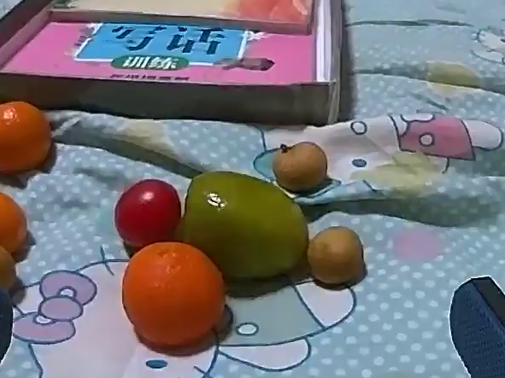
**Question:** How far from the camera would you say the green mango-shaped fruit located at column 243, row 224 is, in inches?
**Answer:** I'd say 7.9 in.

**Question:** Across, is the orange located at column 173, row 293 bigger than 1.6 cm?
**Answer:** Yes

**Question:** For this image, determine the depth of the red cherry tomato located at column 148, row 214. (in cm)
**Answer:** That's 21.4 cm.

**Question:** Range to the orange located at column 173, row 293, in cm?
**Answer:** Maybe 17.7 cm.

